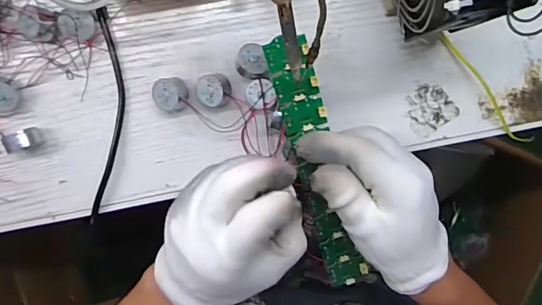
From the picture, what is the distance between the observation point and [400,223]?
0.271 metres

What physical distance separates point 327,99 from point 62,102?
202mm

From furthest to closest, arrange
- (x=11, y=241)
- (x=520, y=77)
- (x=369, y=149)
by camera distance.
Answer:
(x=11, y=241)
(x=520, y=77)
(x=369, y=149)

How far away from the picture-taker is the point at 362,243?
0.285 meters

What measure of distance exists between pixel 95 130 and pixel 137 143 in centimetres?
3.2

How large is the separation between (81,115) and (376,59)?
9.07 inches

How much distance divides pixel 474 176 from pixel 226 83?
0.741 meters

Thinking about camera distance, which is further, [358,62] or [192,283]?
[358,62]

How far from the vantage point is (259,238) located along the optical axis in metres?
0.258

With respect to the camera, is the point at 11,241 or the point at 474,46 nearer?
the point at 474,46

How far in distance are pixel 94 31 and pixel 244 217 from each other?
7.13 inches

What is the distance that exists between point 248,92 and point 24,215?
0.198 metres

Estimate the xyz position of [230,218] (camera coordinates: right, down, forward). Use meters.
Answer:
(-0.023, 0.040, 0.260)

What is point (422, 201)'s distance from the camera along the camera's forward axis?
27.4 cm

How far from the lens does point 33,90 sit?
13.34 inches

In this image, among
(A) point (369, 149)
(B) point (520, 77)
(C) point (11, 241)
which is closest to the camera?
(A) point (369, 149)

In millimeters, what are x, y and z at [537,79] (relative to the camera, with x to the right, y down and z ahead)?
(213, -59, 322)

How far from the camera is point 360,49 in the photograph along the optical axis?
329 millimetres

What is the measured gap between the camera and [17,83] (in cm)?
33.1

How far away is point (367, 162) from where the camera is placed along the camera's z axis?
0.902ft

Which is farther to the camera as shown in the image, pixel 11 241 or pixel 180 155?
pixel 11 241

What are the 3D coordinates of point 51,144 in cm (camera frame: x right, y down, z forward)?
(-16.6, -0.7, 34.4)

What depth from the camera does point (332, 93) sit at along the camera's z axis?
1.102 feet
